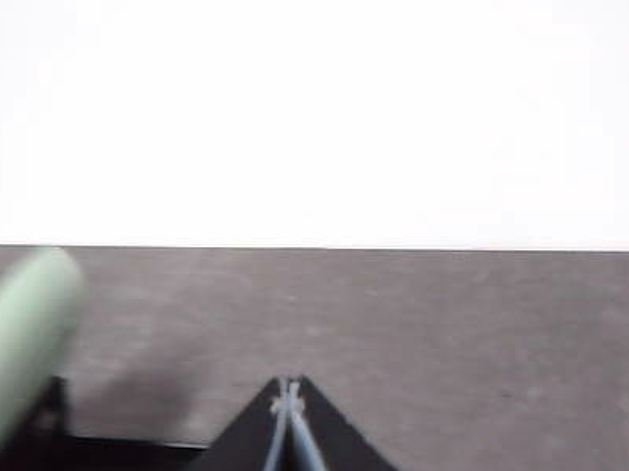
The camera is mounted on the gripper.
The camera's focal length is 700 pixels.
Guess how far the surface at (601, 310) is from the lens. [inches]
Roughly 28 in.

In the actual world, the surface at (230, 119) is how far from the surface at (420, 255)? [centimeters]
Estimated: 28 cm.

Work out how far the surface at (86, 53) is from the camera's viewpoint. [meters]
It's about 0.82 m away.

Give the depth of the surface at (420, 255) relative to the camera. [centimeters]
Somewhere near 84 cm.

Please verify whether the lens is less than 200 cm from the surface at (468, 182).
Yep

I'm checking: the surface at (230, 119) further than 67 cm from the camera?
Yep

